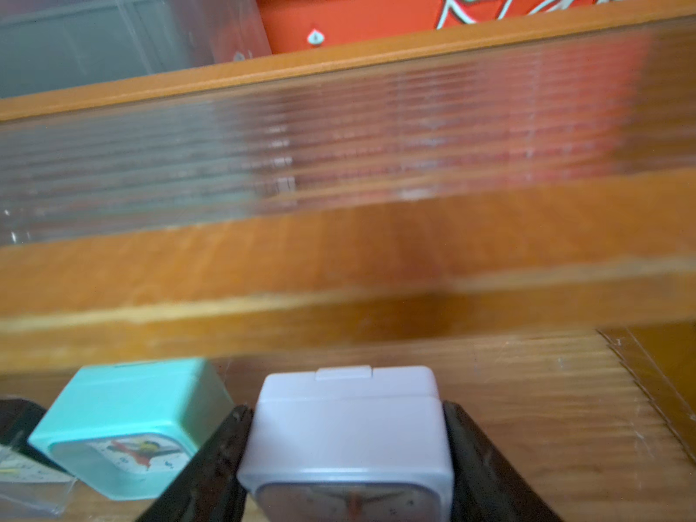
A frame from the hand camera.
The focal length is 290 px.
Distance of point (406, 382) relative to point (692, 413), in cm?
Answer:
Looks like 16.5 centimeters.
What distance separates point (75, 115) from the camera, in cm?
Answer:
Roughly 13.3 centimeters.
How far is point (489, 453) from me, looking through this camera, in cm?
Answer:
7.2 centimeters, roughly.
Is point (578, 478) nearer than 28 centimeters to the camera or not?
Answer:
Yes.
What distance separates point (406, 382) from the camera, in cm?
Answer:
Around 8.6 centimeters.
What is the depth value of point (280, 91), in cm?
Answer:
Roughly 11.9 centimeters from the viewpoint.
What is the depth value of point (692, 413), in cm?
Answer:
It's 14.4 centimeters away.
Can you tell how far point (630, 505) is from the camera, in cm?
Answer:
About 13.6 centimeters from the camera.
